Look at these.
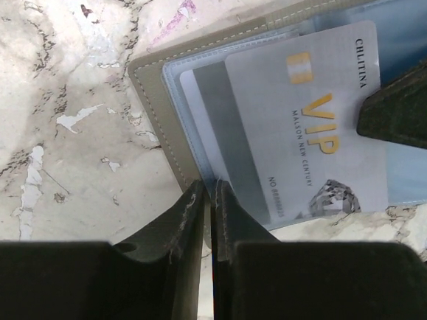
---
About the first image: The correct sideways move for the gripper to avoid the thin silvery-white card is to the left.
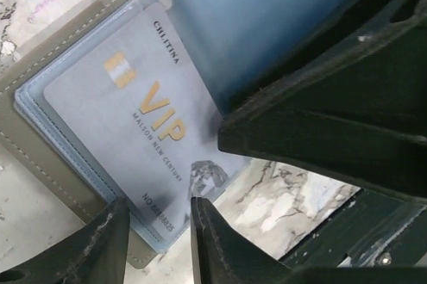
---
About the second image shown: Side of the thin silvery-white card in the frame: left.
